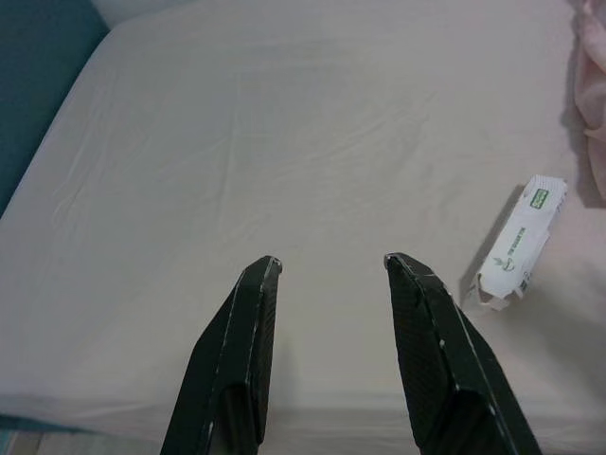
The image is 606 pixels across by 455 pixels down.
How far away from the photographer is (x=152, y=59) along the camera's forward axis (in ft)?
2.655

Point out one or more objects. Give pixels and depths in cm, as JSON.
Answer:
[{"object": "mattress", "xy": [283, 142], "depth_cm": 56.7}]

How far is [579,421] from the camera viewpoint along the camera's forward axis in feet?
1.036

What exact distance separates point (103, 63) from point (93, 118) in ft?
0.607

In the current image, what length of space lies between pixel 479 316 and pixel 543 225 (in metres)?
0.107

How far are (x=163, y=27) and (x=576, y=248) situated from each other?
0.900 metres

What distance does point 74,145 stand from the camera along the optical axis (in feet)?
2.326

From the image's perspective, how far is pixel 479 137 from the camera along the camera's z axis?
478mm

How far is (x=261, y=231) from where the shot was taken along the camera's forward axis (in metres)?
0.489

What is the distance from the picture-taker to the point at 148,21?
2.930ft

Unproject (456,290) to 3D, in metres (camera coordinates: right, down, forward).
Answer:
(0.151, 0.065, 0.384)

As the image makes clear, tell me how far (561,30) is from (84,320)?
2.534ft

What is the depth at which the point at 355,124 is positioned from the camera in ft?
1.801

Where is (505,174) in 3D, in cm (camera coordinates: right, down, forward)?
(22.9, -5.9, 43.9)

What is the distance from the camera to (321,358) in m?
0.386

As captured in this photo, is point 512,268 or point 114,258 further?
point 114,258

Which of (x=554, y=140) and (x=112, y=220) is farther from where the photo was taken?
(x=112, y=220)

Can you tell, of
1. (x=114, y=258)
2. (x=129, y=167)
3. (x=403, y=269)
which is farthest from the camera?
(x=129, y=167)
